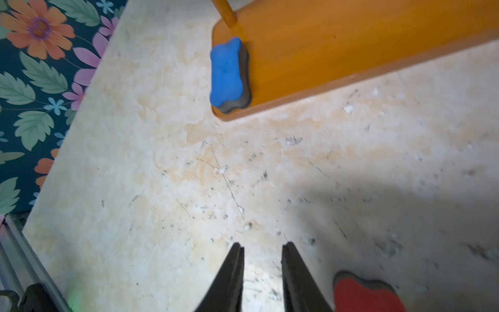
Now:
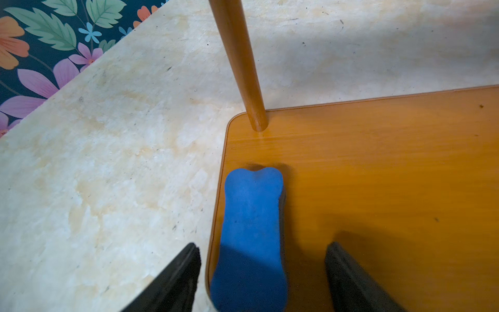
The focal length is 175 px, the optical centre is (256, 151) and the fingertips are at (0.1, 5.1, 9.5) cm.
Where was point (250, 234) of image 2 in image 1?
[225, 71]
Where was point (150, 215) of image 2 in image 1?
[180, 100]
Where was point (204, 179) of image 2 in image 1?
[205, 70]
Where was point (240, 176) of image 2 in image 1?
[218, 48]
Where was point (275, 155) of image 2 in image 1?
[243, 37]
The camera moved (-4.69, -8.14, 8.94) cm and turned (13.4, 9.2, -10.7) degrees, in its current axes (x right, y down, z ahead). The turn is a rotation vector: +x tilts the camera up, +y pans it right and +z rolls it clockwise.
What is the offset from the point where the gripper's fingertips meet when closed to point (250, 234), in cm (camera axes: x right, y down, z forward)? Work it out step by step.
Match in image 1: (225, 71)
Lens distortion: small, but non-square pixels can throw off triangulation
Depth ≈ 9.2 cm
Right of the camera ≈ -0.4 cm
Down from the camera ≈ 4.1 cm
From the fingertips = (right, down, depth) - fingertips = (-0.4, 4.1, 9.2) - (0.1, 5.1, 9.5) = (-0.5, -1.0, -0.3) cm
Between the fingers? yes
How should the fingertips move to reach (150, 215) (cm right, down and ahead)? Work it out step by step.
Match in image 1: (180, 100)
Lens distortion: small, but non-square pixels can throw off triangulation
Depth ≈ 14.0 cm
Right of the camera ≈ -8.5 cm
Down from the camera ≈ 4.8 cm
From the fingertips = (right, down, depth) - fingertips = (-8.5, 4.8, 14.0) - (0.1, 5.1, 9.5) = (-8.6, -0.3, 4.5) cm
Between the fingers? no
